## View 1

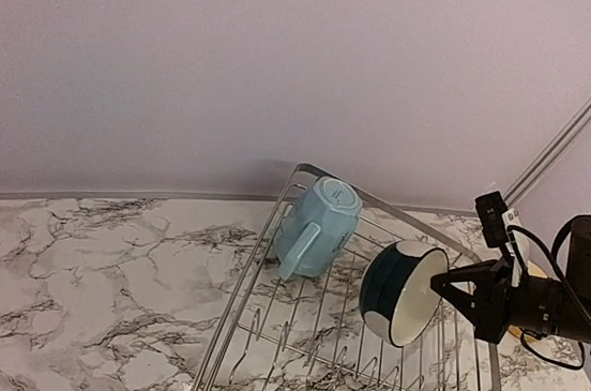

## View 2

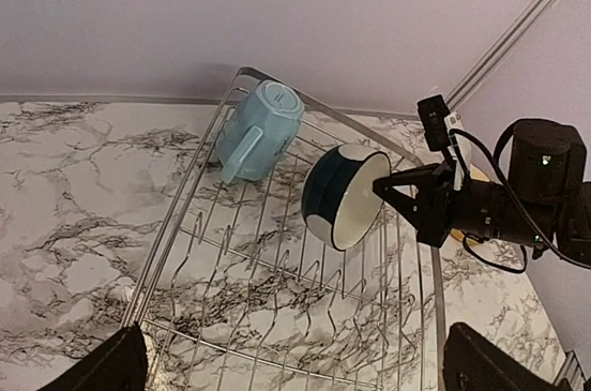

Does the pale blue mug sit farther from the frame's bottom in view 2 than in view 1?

yes

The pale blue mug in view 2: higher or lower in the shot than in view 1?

higher

